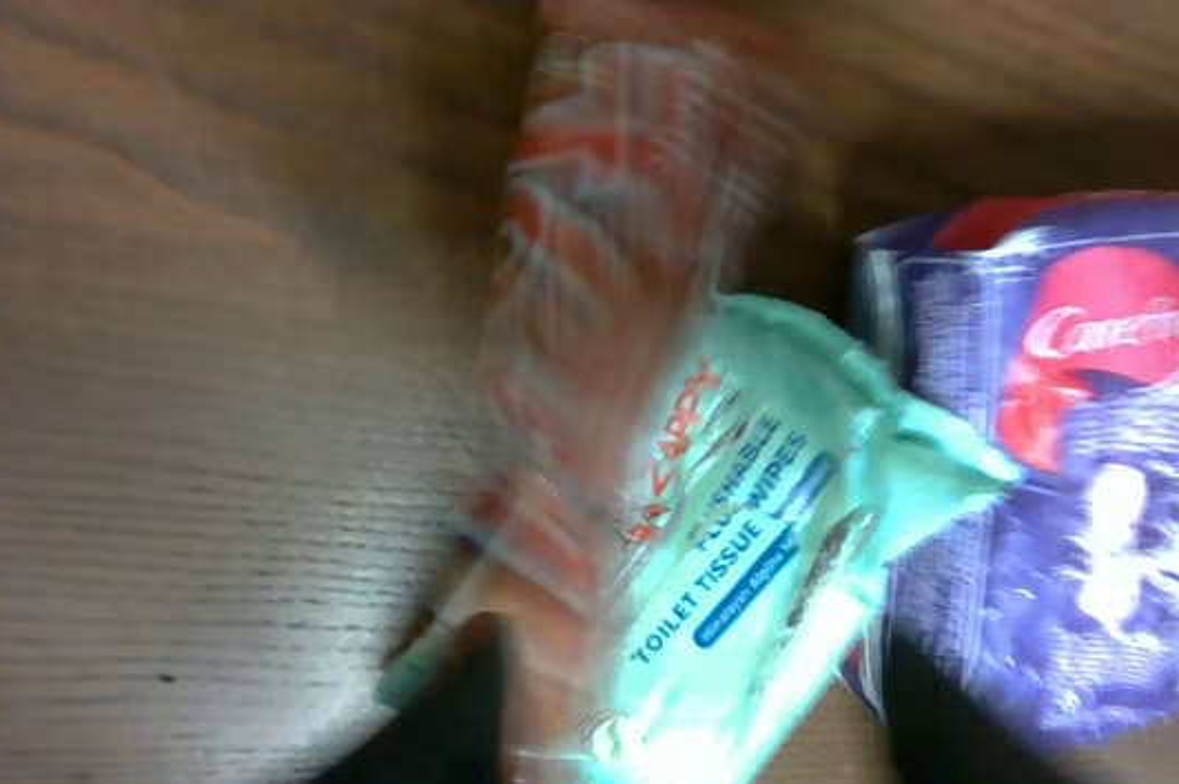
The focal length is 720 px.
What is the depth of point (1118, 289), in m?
0.13
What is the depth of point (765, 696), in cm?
15.6
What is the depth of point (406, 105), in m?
0.14
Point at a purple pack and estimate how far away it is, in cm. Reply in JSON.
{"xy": [1151, 331], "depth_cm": 13.4}
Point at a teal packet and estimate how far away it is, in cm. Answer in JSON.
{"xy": [810, 468], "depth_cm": 13.8}
